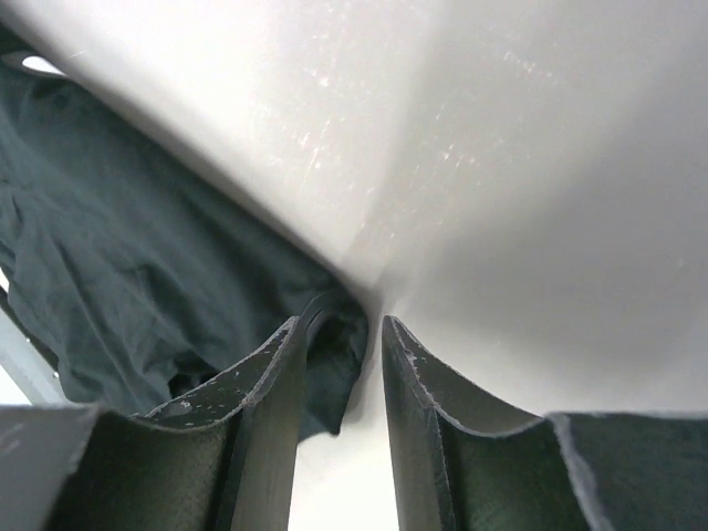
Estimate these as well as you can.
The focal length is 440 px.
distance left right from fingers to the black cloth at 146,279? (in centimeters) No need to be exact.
Roughly 10 centimeters left.
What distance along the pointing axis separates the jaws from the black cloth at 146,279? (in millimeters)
57 millimeters forward.
